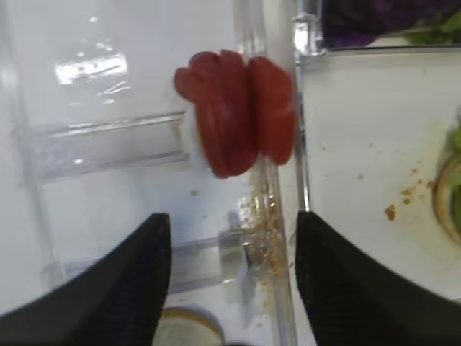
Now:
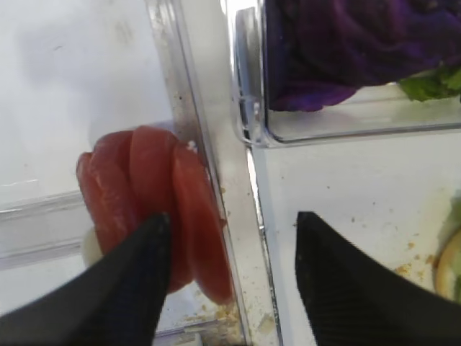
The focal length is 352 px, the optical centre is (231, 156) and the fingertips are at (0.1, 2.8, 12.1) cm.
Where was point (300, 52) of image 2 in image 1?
[339, 6]
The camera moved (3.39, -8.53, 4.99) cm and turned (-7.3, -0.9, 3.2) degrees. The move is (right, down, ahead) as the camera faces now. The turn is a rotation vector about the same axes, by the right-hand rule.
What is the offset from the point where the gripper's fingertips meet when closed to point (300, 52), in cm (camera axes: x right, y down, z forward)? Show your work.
In image 1: (339, 6)
Lens distortion: small
Corrected for the turn = (339, 6) rotated by (7.3, 0.9, -3.2) degrees = (342, -58)
Parallax in y = -58 − 52 = -110 px
Pixels from centre = -58 − 156 = -214 px
Depth = (focal length × move down − pixels from centre × move ahead) ÷ parallax = (352 × (-8.53) − (-214) × 4.99) ÷ (-110) = (-3002.56 − (-1067.86)) ÷ (-110) = -1934.7 ÷ (-110) = 17.6 cm
Right of the camera = (x − centre x) × depth ÷ focal length = (300 − 231) × 17.6 ÷ 352 = 3.5 cm
Down from the camera = (y − centre y) × depth ÷ focal length = (52 − 156) × 17.6 ÷ 352 = -5.2 cm
From the fingertips = (right, down, depth) − fingertips = (3.5, -5.2, 17.6) − (0.1, 2.8, 12.1) = (3.4, -8.0, 5.5) cm
Between the fingers? no
